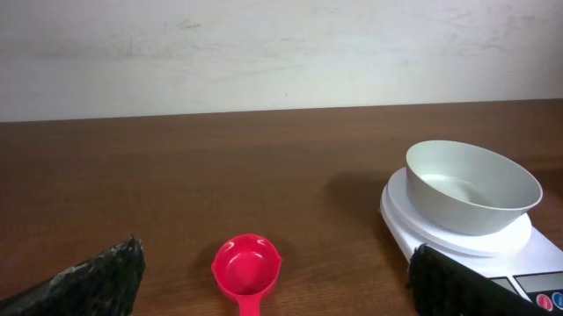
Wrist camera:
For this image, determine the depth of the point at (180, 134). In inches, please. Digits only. 20.3
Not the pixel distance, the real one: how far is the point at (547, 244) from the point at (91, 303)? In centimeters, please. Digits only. 38.5
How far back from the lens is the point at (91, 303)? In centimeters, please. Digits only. 7.0
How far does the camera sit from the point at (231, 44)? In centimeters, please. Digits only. 54.4
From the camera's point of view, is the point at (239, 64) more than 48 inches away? nope
